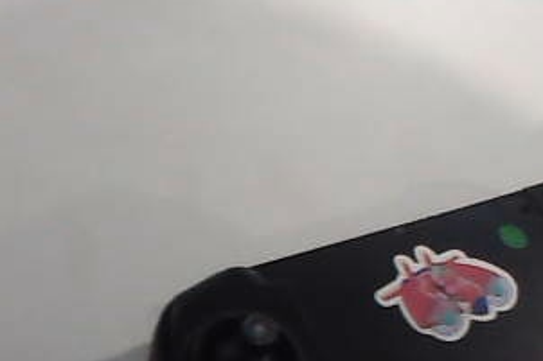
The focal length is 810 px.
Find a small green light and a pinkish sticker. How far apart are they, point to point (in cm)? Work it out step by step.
Small green light: at (511, 234), depth ≈ 29.1 cm
Pinkish sticker: at (448, 291), depth ≈ 26.5 cm
Difference across the image ≈ 3.2 cm
Depth difference = 29.1 − 26.5 = 2.6 cm
Total distance = √(difference across the image² + depth difference²) = √(3.2² + 2.6²) = 4.1 cm
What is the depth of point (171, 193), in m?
0.29
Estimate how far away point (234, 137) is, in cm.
31.7
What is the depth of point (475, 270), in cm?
27.5
